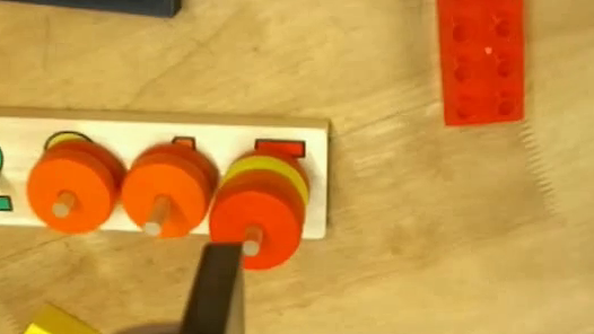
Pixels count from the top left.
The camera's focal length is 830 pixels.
[INFO] the red brick at (x=481, y=40) camera range: 31.1 centimeters
[INFO] the wooden rack at (x=314, y=187) distance to camera: 35.2 centimeters
[INFO] depth at the surface at (x=130, y=161): 35.2 centimeters
[INFO] the surface at (x=522, y=212) depth: 36.1 centimeters
[INFO] the surface at (x=586, y=59) camera depth: 32.8 centimeters
